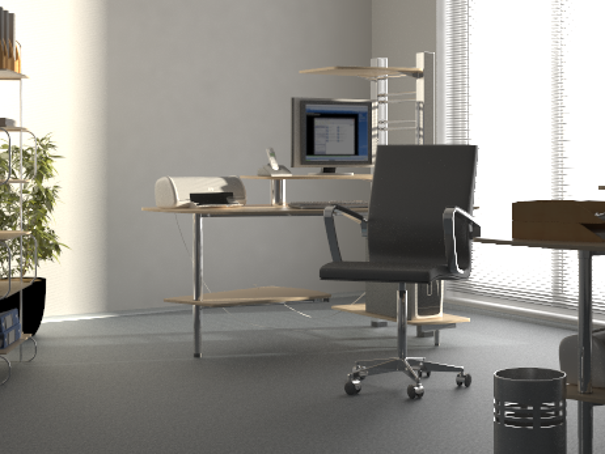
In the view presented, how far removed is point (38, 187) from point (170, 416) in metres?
2.57

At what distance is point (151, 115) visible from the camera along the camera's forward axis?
24.7 ft

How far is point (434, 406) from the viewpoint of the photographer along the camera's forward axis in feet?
15.2

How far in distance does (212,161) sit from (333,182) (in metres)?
0.93

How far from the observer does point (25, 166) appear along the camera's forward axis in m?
6.87

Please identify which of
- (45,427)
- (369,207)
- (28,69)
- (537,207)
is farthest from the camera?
(28,69)

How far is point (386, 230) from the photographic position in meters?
5.22

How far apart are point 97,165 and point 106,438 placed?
3.39 metres

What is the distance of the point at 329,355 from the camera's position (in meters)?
5.87

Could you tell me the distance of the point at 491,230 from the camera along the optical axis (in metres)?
7.27

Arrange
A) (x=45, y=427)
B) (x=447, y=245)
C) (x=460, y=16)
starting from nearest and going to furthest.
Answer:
(x=45, y=427) → (x=447, y=245) → (x=460, y=16)

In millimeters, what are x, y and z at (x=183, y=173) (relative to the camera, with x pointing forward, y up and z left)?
(7670, 352, 758)

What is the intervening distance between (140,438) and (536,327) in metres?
3.08

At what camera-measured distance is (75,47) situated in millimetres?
7281

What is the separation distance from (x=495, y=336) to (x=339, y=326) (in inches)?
38.6

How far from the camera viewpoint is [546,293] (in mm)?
6866

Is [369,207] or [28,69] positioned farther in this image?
[28,69]

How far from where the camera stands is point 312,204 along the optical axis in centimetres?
583

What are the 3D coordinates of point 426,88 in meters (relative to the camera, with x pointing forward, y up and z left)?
(6.29, 0.76, -0.67)

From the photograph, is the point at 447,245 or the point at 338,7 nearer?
the point at 447,245

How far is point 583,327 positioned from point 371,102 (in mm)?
3175

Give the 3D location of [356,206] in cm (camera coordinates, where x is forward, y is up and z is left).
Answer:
(584, 11, -27)

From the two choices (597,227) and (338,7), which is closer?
(597,227)
